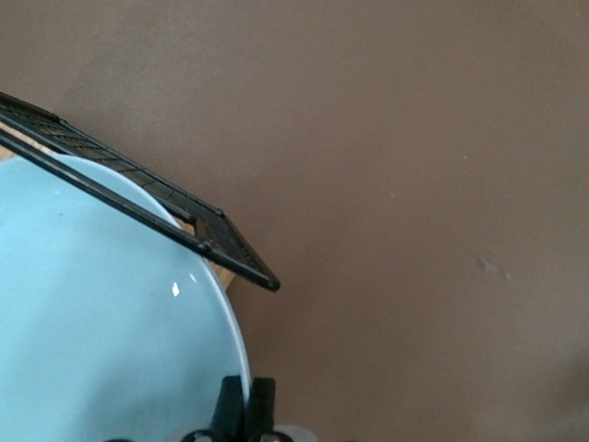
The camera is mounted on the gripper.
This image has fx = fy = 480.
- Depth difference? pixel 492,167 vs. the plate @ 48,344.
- 27.0 cm.
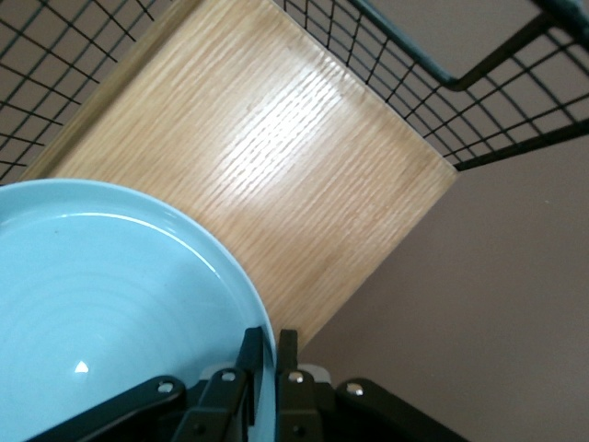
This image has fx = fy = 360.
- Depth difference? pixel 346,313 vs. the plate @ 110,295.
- 16.6 cm.
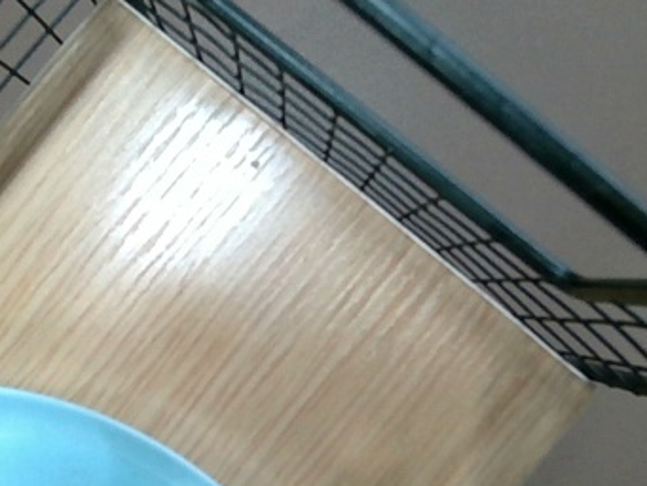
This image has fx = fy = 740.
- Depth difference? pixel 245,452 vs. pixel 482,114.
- 8.4 cm.
